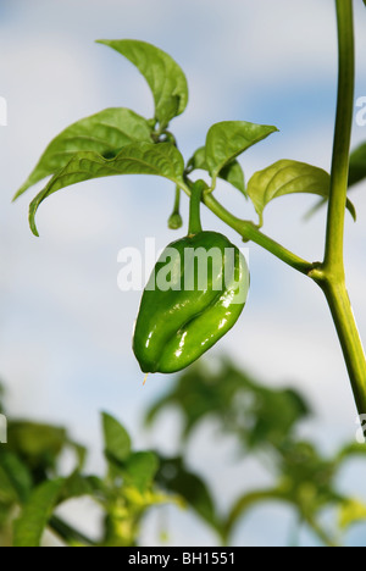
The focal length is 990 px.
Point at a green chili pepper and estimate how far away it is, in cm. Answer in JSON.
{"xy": [189, 298], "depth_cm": 32.9}
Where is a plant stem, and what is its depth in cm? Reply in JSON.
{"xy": [258, 236], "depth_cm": 31.2}
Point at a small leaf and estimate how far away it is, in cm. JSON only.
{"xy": [112, 167], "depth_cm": 31.8}
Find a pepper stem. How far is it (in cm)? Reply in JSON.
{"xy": [195, 208], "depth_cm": 33.1}
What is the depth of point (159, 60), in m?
0.358
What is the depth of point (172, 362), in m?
0.334
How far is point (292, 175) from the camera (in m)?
0.329
